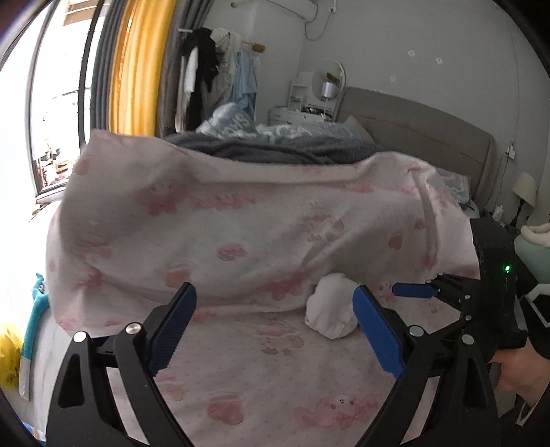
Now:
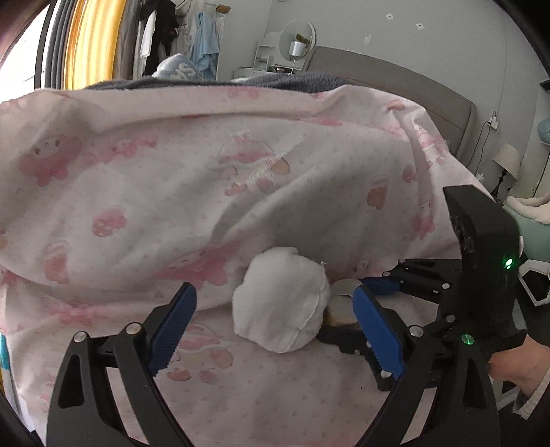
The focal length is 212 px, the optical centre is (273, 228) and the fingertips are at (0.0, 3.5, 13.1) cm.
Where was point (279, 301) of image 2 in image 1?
[334, 304]
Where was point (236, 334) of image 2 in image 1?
[307, 326]
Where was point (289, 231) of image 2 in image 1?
[341, 263]
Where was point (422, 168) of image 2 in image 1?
[430, 218]
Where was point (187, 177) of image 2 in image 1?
[285, 229]
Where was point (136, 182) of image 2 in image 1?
[250, 228]
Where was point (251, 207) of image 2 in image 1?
[322, 248]
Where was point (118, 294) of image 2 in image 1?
[220, 300]
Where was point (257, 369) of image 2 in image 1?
[318, 348]
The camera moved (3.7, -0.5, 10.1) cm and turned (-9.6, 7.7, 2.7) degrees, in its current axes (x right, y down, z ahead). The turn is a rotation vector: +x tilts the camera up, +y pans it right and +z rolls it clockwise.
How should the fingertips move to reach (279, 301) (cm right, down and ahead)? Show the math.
Same point in image 1: (334, 304)
Lens distortion: too large to triangulate
Depth ≈ 12.8 cm
Right of the camera ≈ 0.4 cm
Down from the camera ≈ 4.6 cm
Offset = (right, down, depth) - fingertips = (0.4, 4.6, 12.8) - (0.0, 3.5, 13.1) = (0.4, 1.1, -0.3) cm
If I closed now, would that point be between the fingertips? yes
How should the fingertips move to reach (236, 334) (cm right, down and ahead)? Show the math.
Same point in image 1: (307, 326)
Lens distortion: large, but it has little effect on this depth
Without the rotation = (307, 326) rotated by (9.6, -7.7, -2.7) degrees = (280, 284)
Disparity in y = 284 - 334 = -50 px
Pixels from centre = 284 - 228 = 56 px
Depth = (focal length · move down - pixels from centre · move ahead) / disparity = (212 · (-0.5) - 56 · 10.1) / (-50) = (-106 - 565.6) / (-50) = -671.6 / (-50) = 13.4 cm
Right of the camera ≈ -2.6 cm
Down from the camera ≈ 7.4 cm
Offset = (right, down, depth) - fingertips = (-2.6, 7.4, 13.4) - (0.0, 3.5, 13.1) = (-2.6, 3.9, 0.3) cm
If I closed now, would that point be between the fingertips? no
